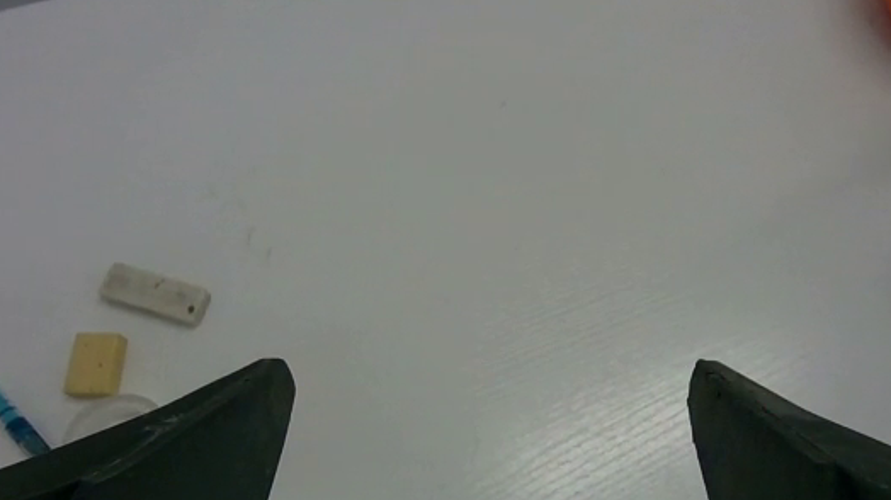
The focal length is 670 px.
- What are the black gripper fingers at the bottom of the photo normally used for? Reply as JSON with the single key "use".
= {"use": "grasping and holding objects"}
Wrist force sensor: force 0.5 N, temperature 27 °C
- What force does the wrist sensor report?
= The wrist sensor reports a force of 0.5 N.
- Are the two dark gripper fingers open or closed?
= Open, spread apart
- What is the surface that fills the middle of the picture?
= A white tabletop
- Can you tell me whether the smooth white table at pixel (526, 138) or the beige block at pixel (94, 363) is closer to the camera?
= beige block
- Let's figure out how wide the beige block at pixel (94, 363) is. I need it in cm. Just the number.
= 2.5
